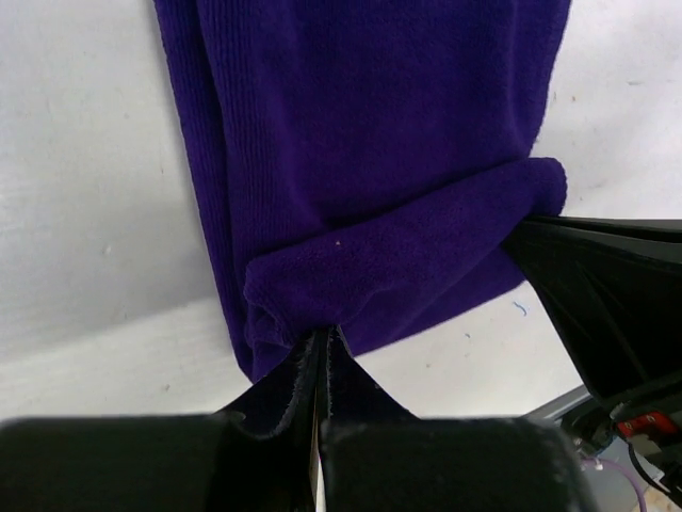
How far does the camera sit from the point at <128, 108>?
0.12m
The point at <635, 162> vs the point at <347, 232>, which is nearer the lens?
the point at <347, 232>
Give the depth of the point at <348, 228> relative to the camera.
0.16m
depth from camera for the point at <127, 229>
0.14m
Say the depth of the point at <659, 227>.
0.15m
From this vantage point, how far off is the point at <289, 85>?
0.13m
